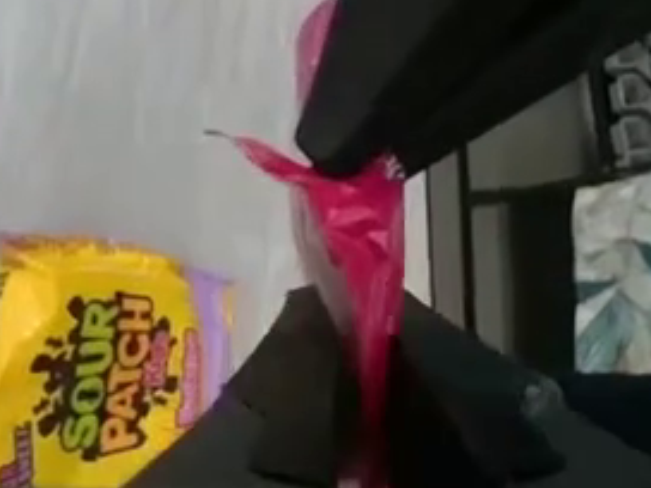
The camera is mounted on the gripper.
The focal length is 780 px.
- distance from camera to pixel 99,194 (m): 0.21
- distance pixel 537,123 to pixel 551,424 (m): 2.73
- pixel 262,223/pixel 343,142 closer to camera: pixel 343,142
